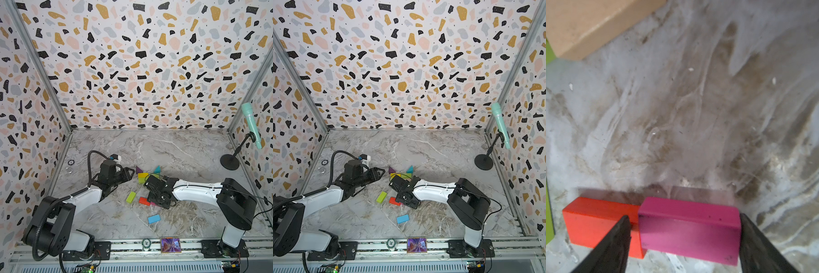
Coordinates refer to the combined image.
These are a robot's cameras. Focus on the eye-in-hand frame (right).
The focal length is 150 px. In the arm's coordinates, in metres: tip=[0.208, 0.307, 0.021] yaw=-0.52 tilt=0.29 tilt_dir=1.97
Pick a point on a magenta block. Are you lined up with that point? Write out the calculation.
Magenta block: at (688, 227)
Where the gripper would land: (685, 222)
Gap right in the picture ≈ 0.003 m
Gap up in the picture ≈ 0.004 m
Picture right, in the arm's axes = (cos(yaw), sin(yaw)) = (cos(-0.52), sin(-0.52)) = (0.868, -0.497)
Picture up, in the arm's axes = (-sin(yaw), cos(yaw)) = (0.497, 0.868)
Move = gap right × picture right + gap up × picture up = 0.003 × (0.868, -0.497) + 0.004 × (0.497, 0.868) = (0.005, 0.002) m
Target = tip + move = (0.208, 0.307) + (0.005, 0.002) = (0.213, 0.309) m
Distance to move = √(0.005² + 0.002²) = 0.005 m
Lined up (within 0.02 m)? 0.005 < 0.02, so yes
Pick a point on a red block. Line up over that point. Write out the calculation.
Red block: at (596, 219)
Where the gripper would land: (685, 222)
Gap right in the picture ≈ -0.059 m
Gap up in the picture ≈ -0.004 m
Picture right, in the arm's axes = (cos(yaw), sin(yaw)) = (cos(-0.52), sin(-0.52)) = (0.868, -0.497)
Picture up, in the arm's axes = (-sin(yaw), cos(yaw)) = (0.497, 0.868)
Move = gap right × picture right + gap up × picture up = -0.059 × (0.868, -0.497) + (-0.004) × (0.497, 0.868) = (-0.053, 0.026) m
Target = tip + move = (0.208, 0.307) + (-0.053, 0.026) = (0.155, 0.333) m
Distance to move = √((-0.053)² + 0.026²) = 0.059 m
Lined up already (within 0.02 m)? 0.059 ≥ 0.02, so no
